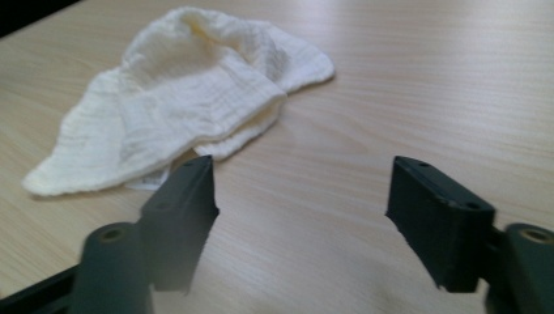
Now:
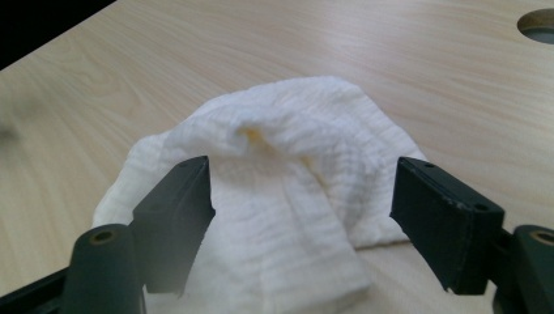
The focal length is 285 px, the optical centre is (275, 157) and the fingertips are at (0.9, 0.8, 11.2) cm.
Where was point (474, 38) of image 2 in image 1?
out of view
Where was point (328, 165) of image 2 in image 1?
[249, 42]
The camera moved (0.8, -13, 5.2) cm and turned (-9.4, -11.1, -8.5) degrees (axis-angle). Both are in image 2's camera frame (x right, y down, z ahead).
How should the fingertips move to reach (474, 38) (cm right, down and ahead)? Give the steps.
Match in image 1: out of view, so can't triangulate
Depth ≈ 23.5 cm
Right of the camera ≈ 16.6 cm
Down from the camera ≈ -10.0 cm
From the fingertips = (right, down, depth) - fingertips = (16.6, -10.0, 23.5) - (0.9, 0.8, 11.2) = (15.7, -10.8, 12.3) cm
Would closing now pinch that exact spot? no
